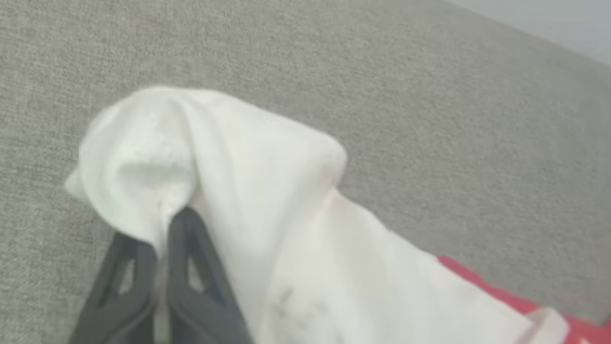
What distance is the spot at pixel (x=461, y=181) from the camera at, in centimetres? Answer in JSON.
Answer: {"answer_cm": 25.8}
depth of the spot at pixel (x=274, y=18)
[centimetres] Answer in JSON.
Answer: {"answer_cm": 28.4}
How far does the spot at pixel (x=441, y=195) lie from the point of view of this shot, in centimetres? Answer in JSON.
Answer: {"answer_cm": 24.4}
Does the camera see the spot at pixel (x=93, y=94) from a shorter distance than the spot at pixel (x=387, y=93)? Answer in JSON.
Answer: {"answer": true}
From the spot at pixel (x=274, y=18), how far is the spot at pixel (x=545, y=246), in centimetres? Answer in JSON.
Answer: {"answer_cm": 16.6}
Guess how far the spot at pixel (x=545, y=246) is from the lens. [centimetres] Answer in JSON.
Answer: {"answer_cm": 25.7}
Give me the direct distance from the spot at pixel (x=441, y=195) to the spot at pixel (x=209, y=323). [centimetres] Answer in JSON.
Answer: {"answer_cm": 18.5}
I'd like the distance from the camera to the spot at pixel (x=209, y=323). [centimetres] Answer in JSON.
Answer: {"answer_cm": 7.3}
